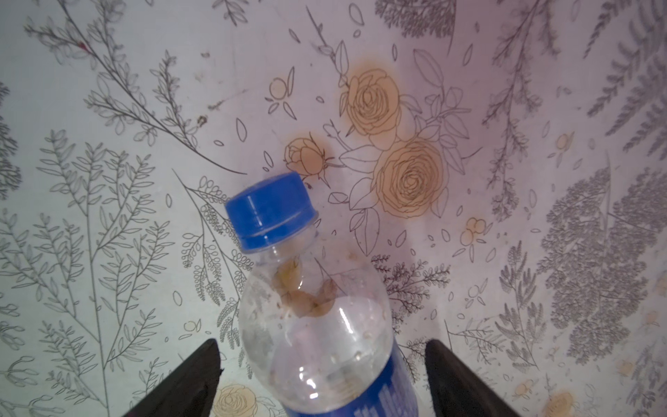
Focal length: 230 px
**Question:** Relative to my gripper, is the blue POCARI SWEAT label on the left or the right? Tell me briefly.
**Answer:** For the blue POCARI SWEAT label, it's right.

**Question:** Relative to my gripper, is the blue cap on the left or the right? Tell me briefly.
**Answer:** For the blue cap, it's left.

**Question:** How far away from the viewer does the blue POCARI SWEAT label sit? Tell me briefly.
**Answer:** Looks like 3.4 inches.

**Question:** Lining up with the Pocari Sweat bottle — what's the left/right and up/down move for the gripper? Tell me briefly.
**Answer:** The move is 0.0 inches right and 0.6 inches up.

**Question:** Homework: given the wrist camera view, must the robot's hand move up or down to point directly at the blue cap? Tell me briefly.
**Answer:** Up from the camera's view.

**Question:** Given the gripper's current pointing direction, how far ahead of the fingertips is the blue cap? Tell me briefly.
**Answer:** 0.4 inches.

